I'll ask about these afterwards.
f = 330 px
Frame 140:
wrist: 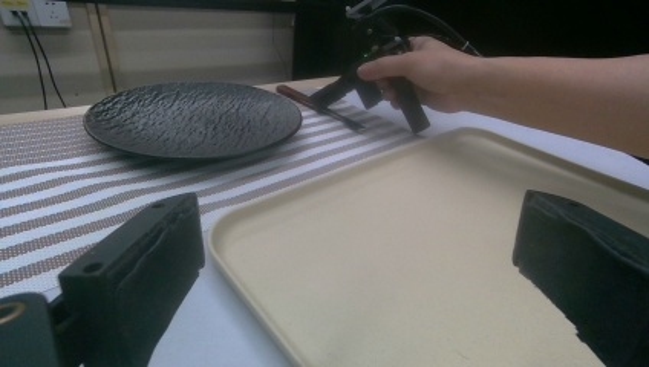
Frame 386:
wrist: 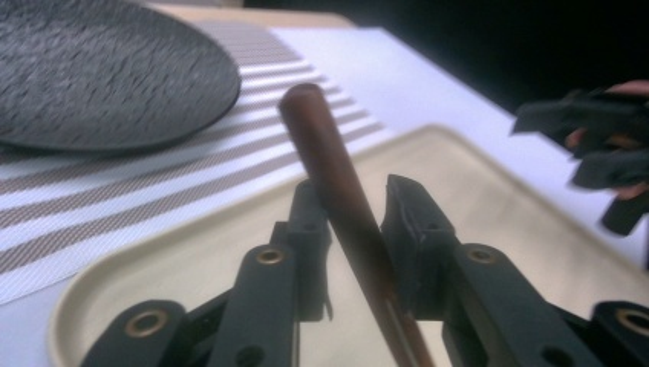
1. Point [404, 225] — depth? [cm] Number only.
8.2
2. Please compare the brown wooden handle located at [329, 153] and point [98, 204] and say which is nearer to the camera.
brown wooden handle located at [329, 153]
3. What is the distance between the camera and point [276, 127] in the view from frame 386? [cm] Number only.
28.7
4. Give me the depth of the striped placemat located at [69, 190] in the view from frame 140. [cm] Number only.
24.8
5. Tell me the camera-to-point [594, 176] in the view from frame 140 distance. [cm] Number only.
34.8
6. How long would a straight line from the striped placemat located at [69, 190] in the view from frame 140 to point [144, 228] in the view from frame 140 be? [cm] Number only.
23.5
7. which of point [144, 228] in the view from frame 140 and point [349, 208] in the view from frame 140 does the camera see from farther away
point [349, 208] in the view from frame 140
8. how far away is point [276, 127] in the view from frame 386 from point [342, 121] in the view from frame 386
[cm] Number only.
7.5
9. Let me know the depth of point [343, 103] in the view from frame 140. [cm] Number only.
49.4
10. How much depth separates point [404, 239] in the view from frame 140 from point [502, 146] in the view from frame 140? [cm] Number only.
16.5
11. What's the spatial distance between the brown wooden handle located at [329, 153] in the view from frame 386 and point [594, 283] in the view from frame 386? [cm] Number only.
31.5
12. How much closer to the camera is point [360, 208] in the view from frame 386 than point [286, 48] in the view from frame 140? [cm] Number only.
167.3
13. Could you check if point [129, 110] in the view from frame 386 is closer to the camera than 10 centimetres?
no
